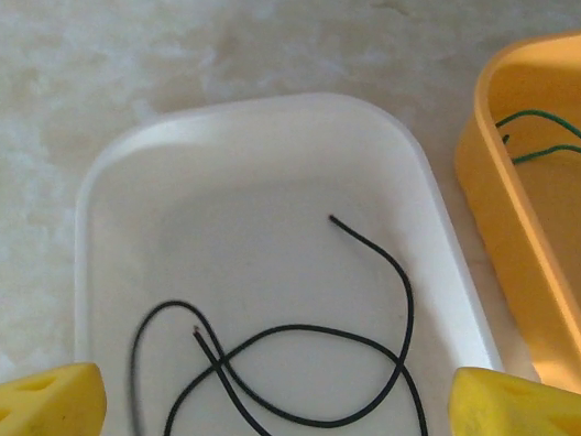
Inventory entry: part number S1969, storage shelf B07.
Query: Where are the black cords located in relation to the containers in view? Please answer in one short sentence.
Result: The black cords are inside the white container.
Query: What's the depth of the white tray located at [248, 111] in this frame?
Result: ~22 cm
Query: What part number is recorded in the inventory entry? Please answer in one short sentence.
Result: The recorded part number is S1969.
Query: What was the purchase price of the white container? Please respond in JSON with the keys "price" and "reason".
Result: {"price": null, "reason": "The price cannot be determined from the photo."}
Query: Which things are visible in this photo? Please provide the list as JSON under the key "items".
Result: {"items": ["white container", "black cord", "orange container", "green cord", "yellow gripper fingers", "mottled light-coloured surface"]}
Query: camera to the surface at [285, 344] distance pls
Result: ~23 cm
